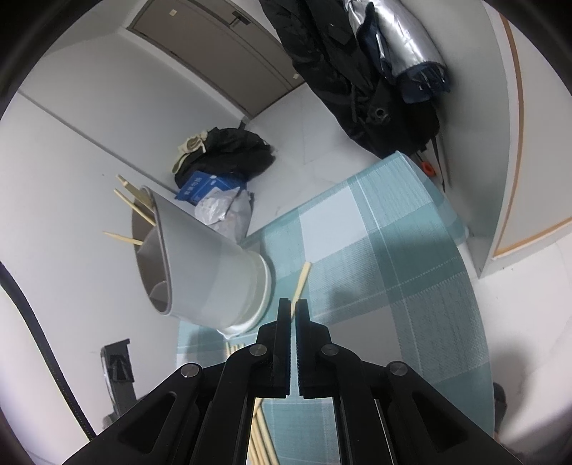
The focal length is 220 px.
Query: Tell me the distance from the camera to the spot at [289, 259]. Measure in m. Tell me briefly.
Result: The spot at [289, 259] sits 0.258 meters from the camera.
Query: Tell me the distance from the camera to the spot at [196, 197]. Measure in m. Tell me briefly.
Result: The spot at [196, 197] sits 1.263 meters from the camera.
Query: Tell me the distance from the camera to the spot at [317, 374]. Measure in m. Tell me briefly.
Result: The spot at [317, 374] sits 0.067 meters from the camera.
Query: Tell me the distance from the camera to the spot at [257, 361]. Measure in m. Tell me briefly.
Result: The spot at [257, 361] sits 0.070 meters from the camera.
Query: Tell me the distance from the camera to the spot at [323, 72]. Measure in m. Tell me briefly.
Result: The spot at [323, 72] sits 0.235 meters from the camera.
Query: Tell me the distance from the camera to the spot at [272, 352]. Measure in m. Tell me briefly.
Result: The spot at [272, 352] sits 0.077 meters from the camera.
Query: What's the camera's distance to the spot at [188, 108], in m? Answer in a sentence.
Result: In camera coordinates, the spot at [188, 108] has a depth of 1.528 meters.
